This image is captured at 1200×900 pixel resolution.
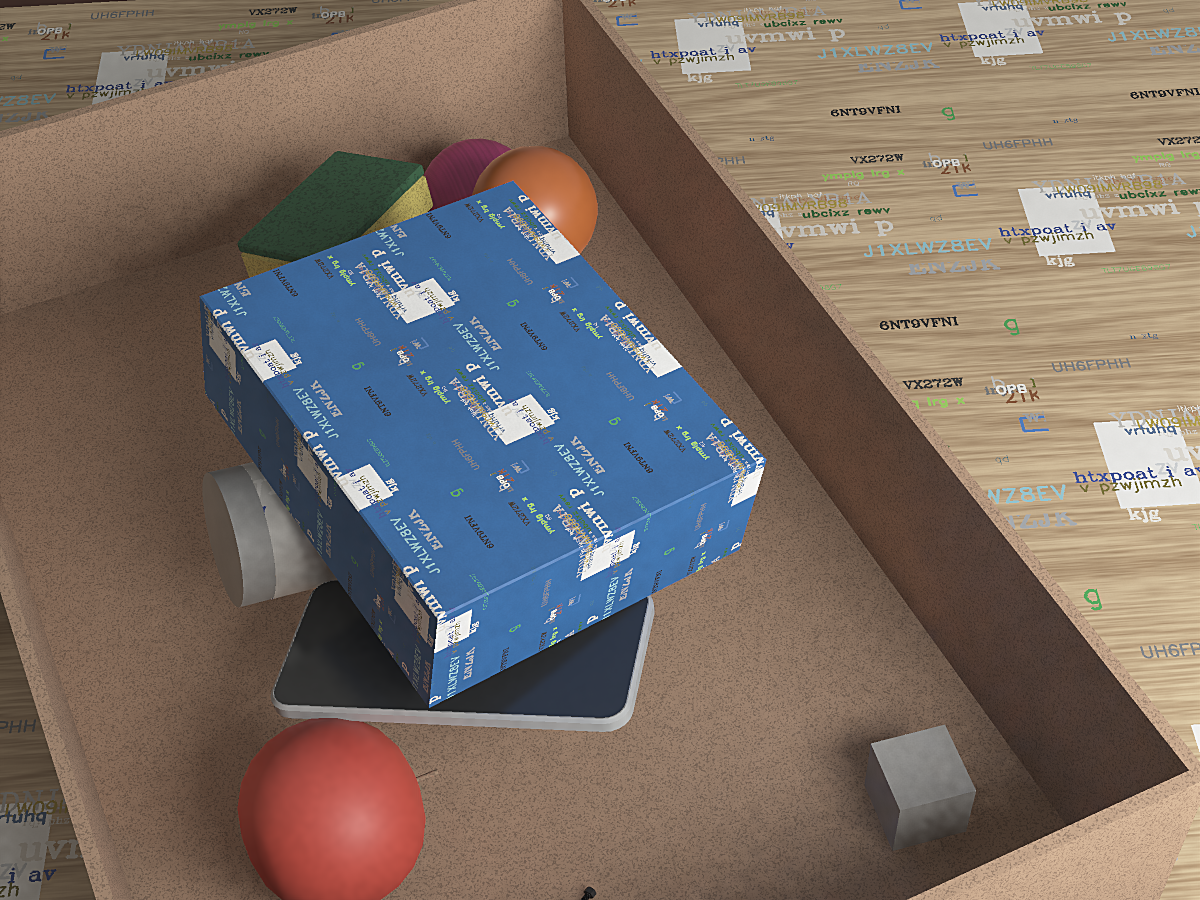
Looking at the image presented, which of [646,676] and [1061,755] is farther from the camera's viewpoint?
[646,676]

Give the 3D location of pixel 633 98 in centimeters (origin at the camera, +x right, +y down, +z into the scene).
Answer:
(1.9, -19.5, 102.0)

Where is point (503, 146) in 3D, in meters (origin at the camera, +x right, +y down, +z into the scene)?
(-0.055, -0.173, 1.053)

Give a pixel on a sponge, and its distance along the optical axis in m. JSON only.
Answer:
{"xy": [336, 209], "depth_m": 0.960}

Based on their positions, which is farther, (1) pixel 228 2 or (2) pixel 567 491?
(1) pixel 228 2

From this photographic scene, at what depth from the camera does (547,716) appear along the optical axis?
2.505 feet

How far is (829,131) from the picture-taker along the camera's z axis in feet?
3.778

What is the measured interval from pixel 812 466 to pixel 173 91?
0.401 meters

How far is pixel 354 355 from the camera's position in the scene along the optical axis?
78.7cm

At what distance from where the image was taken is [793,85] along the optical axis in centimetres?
118.3

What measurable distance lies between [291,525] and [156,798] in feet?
0.471

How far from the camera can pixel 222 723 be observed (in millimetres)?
869

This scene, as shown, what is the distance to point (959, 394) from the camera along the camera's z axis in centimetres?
100.1

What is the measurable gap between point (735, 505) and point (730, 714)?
0.124 metres

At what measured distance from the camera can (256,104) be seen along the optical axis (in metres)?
1.033

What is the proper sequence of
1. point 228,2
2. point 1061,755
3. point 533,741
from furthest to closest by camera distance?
point 228,2, point 533,741, point 1061,755

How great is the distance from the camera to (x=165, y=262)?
1082 millimetres

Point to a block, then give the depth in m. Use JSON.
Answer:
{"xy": [919, 787], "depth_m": 0.797}

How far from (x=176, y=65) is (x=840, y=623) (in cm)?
60.8
